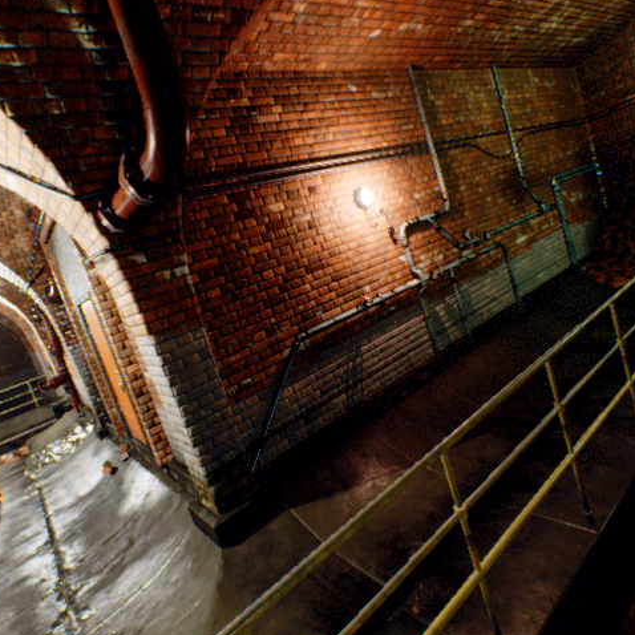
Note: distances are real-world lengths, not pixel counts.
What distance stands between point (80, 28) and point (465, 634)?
4.37m

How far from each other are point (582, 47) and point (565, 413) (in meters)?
7.56

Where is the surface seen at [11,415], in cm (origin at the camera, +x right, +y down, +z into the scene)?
(-1312, 416, 1766)

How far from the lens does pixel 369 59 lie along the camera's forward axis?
519 cm

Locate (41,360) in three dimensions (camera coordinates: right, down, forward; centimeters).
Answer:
(-1045, 162, 1564)

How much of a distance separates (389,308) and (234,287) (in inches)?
83.7

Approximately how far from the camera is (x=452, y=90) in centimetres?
651

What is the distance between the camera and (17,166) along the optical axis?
122 inches

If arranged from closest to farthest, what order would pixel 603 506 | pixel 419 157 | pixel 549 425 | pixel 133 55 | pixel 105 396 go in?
pixel 133 55, pixel 603 506, pixel 549 425, pixel 419 157, pixel 105 396

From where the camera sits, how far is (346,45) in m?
4.71

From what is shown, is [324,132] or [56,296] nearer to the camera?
[324,132]

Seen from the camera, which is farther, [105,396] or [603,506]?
[105,396]

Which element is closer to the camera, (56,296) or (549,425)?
(549,425)

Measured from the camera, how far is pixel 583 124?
9.29m

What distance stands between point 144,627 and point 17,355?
82.7 ft

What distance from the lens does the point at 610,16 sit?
7443mm

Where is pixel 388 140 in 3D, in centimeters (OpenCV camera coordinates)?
(91, -232, 556)

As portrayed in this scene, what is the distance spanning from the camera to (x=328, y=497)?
3974mm

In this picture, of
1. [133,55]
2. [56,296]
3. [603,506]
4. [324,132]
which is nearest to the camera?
[133,55]

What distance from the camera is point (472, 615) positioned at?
2.77 meters

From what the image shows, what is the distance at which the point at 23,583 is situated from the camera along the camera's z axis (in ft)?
15.3

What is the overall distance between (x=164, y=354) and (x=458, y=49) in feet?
19.2

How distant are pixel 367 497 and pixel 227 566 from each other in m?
1.34
